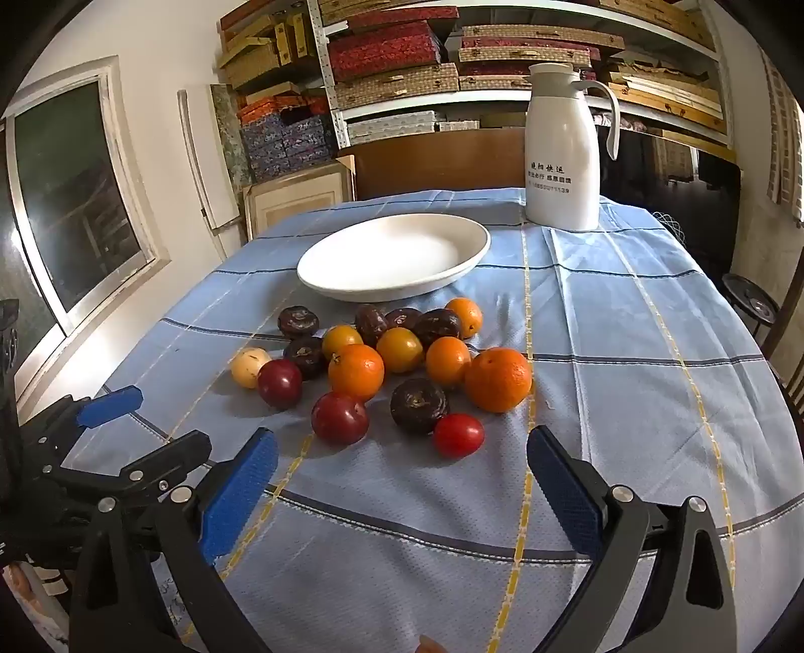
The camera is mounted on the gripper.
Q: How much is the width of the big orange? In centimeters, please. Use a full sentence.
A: The big orange measures 4.7 cm across.
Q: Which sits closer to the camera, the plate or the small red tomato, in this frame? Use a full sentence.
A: Of the small red tomato and the plate, the one nearer the lens is the small red tomato.
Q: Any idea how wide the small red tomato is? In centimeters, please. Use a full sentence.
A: The span of the small red tomato from edge to edge is 3.2 cm.
